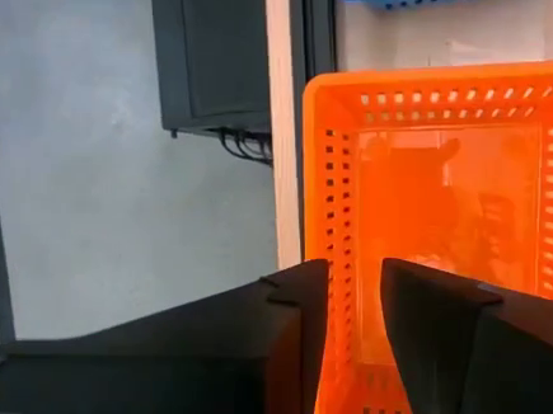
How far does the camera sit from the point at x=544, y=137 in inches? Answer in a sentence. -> The camera is 7.3 inches from the point at x=544, y=137.
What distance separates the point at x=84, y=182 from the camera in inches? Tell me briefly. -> Maybe 48.2 inches.
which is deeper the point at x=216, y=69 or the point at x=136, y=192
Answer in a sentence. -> The point at x=136, y=192 is further.
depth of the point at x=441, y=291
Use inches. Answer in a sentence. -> The camera is 2.9 inches from the point at x=441, y=291.
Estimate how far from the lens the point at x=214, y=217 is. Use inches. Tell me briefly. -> 43.4 inches or so.
